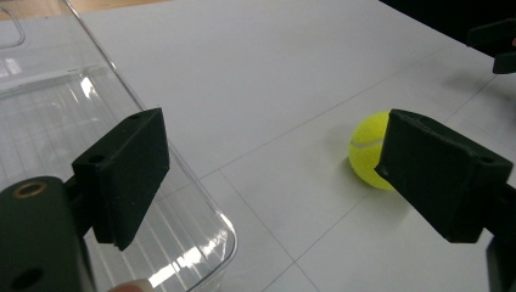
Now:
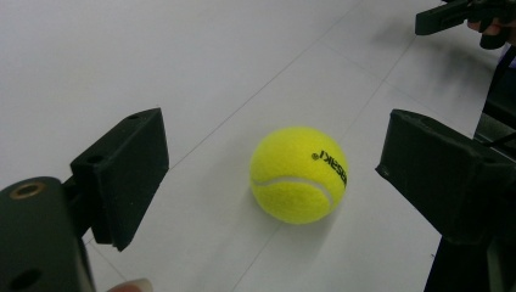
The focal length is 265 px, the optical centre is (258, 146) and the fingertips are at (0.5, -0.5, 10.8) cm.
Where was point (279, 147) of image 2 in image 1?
[375, 123]
